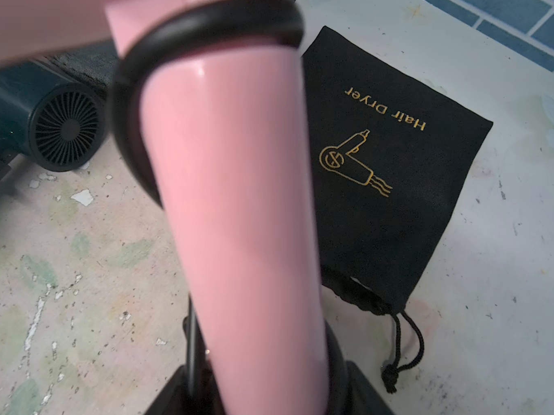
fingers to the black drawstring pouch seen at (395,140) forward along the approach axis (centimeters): 22.5
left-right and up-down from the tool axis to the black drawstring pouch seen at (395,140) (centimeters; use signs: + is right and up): +13.8, +2.8
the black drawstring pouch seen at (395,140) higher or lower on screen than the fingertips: higher
